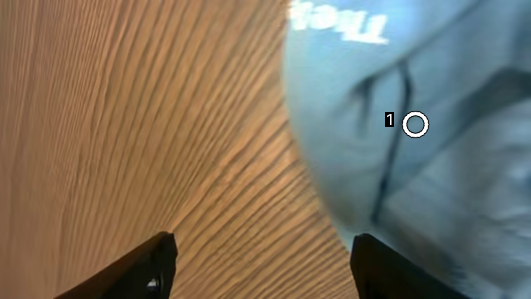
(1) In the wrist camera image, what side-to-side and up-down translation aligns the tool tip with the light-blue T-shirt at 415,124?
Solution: Right: 2.8 inches, up: 1.1 inches.
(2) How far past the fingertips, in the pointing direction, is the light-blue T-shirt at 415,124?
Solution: 1.9 inches.
